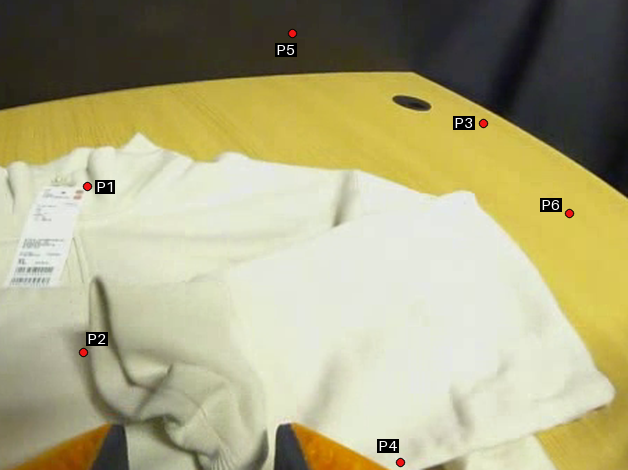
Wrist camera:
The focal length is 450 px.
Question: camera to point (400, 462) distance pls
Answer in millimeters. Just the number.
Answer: 154

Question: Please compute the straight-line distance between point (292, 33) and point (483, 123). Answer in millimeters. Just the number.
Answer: 288

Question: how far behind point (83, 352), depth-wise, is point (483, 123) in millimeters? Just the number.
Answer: 388

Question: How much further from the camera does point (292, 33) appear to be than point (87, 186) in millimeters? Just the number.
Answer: 223

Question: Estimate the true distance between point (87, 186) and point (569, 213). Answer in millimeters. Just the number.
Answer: 443

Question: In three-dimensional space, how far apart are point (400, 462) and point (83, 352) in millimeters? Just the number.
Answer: 149

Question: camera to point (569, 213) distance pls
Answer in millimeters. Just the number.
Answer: 400

